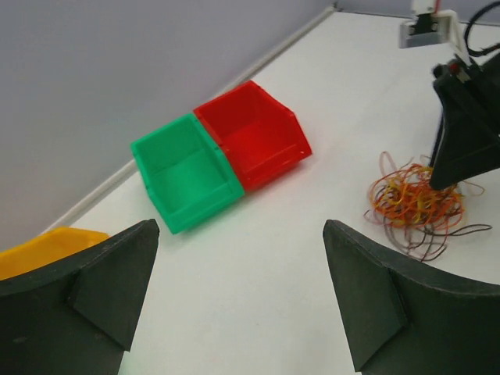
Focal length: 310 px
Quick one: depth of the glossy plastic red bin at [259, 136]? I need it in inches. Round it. The camera is 22in from the glossy plastic red bin at [259, 136].
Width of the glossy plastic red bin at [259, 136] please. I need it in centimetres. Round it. Looks like 12cm.
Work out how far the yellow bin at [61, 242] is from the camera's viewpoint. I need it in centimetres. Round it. 44cm from the camera.
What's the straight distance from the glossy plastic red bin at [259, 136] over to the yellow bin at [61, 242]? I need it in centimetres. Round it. Best guess: 36cm.
